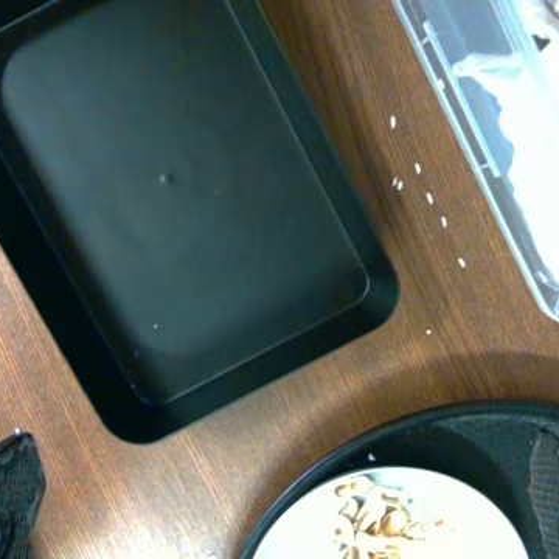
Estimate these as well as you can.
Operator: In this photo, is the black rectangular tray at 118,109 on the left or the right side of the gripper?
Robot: left
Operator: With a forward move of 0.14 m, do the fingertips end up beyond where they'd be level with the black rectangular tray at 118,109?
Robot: no
